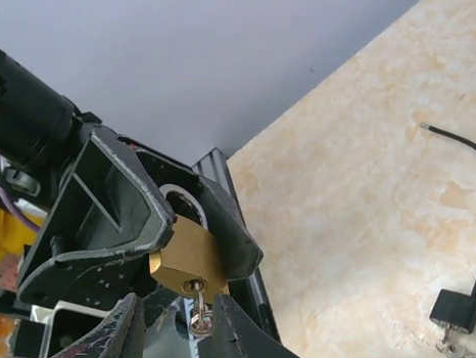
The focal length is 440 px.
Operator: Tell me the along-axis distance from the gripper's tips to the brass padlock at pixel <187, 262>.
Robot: 1 in.
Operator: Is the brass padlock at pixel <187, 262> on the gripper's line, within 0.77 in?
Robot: Yes.
